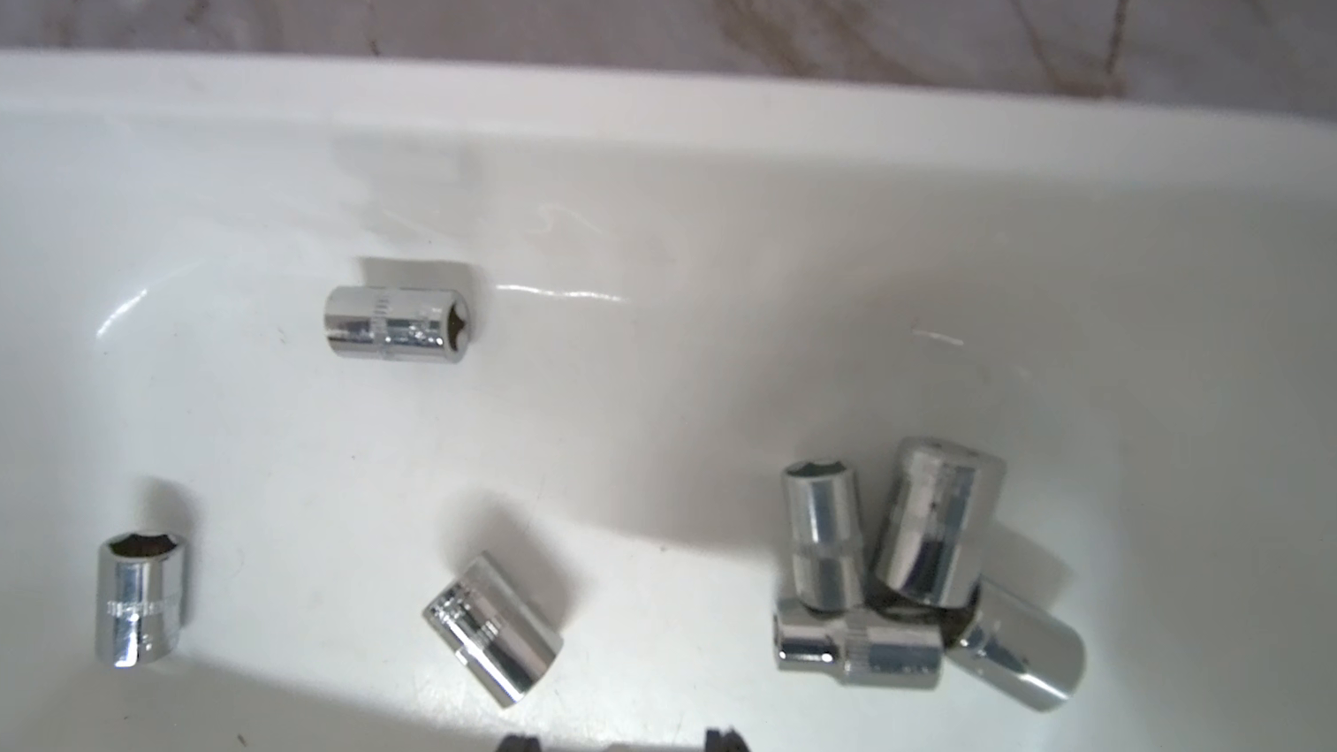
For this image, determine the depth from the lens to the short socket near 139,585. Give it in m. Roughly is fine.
About 0.14 m from the camera.
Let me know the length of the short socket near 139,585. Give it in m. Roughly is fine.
My estimate is 0.03 m.
